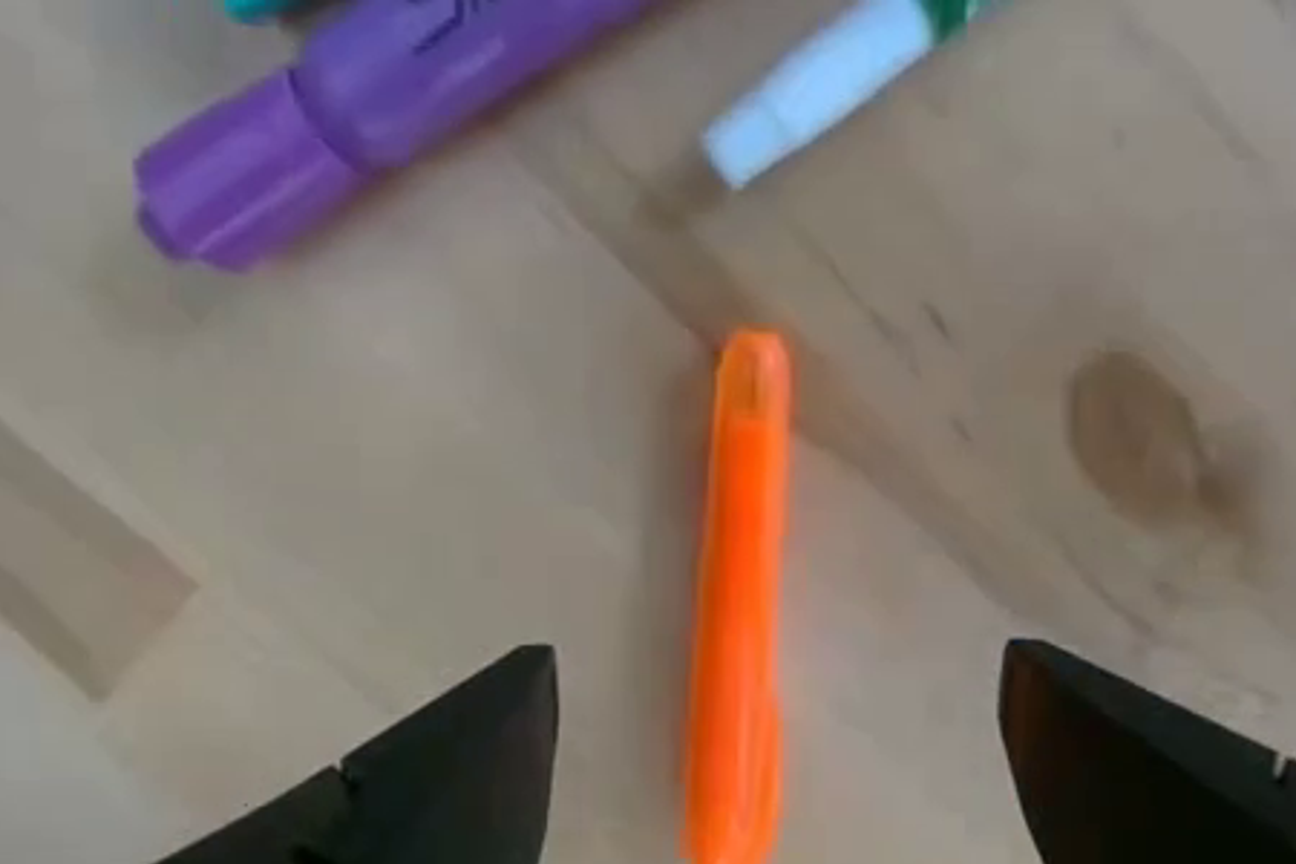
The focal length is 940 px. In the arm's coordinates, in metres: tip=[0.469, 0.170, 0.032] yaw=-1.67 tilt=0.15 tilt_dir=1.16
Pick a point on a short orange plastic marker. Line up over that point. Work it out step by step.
Short orange plastic marker: pixel (738, 612)
Spot straight below the gripper: (801, 578)
Offset right in the image ~ -0.009 m
Offset up in the image ~ -0.003 m
Image right, in the arm's axes = (cos(yaw), sin(yaw)) = (cos(-1.67), sin(-1.67)) = (-0.099, -0.995)
Image up, in the arm's axes = (-sin(yaw), cos(yaw)) = (0.995, -0.099)
Move = offset right * image right + offset up * image up = -0.009 * (-0.099, -0.995) + (-0.003) * (0.995, -0.099) = (-0.002, 0.009) m
Target = tip + move = (0.469, 0.170) + (-0.002, 0.009) = (0.467, 0.179) m
Length of the move = sqrt((-0.002)**2 + 0.009**2) = 0.009 m
Lined up to begin with (within 0.02 m)? 0.009 < 0.02, so yes
